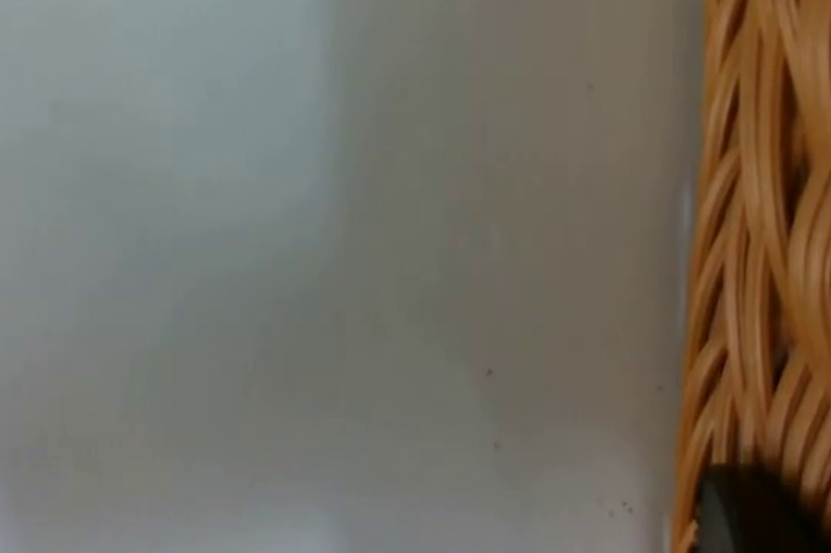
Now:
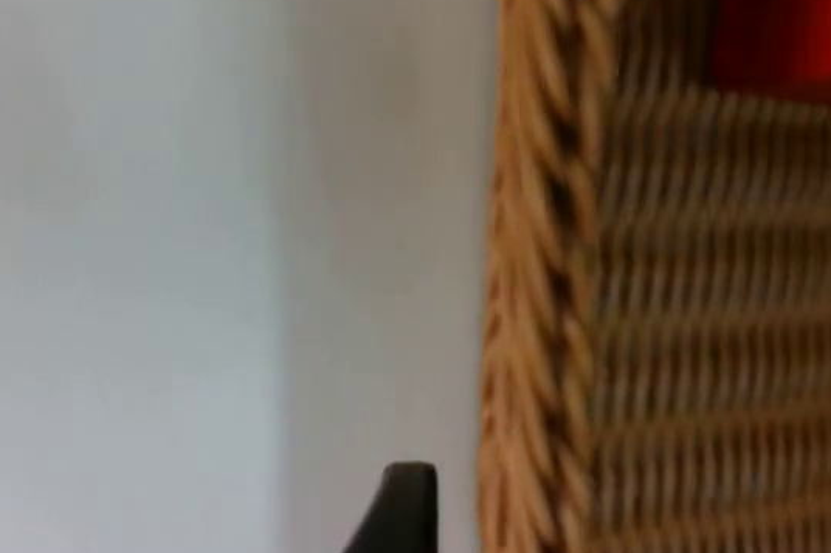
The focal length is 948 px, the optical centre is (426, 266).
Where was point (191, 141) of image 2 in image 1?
[105, 197]
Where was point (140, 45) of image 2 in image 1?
out of view
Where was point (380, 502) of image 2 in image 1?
on the gripper
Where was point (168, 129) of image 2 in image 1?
[59, 175]
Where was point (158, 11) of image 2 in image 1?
out of view
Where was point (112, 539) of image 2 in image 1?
out of view
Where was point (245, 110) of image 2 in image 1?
[208, 137]
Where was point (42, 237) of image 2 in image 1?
out of view
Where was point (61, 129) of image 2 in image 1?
out of view
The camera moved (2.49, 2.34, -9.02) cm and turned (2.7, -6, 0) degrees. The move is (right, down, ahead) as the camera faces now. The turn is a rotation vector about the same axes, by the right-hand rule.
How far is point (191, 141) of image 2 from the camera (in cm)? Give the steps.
Match in image 1: (105, 197)
Lens distortion: small
Corrected for the turn = (105, 197) rotated by (-2.7, 6, 0) degrees = (213, 243)
Shift in y = 243 − 141 = 102 px
Pixels from centre = 243 − 266 = -23 px
Depth = (focal length × move down − pixels from centre × move ahead) ÷ shift = (948 × 2.34 − (-23) × (-9.02)) ÷ 102 = (2218.32 − 207.46) ÷ 102 = 2010.86 ÷ 102 = 19.7 cm
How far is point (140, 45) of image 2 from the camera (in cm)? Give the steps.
Match in image 1: out of view, so can't triangulate
Depth ≈ 19.2 cm
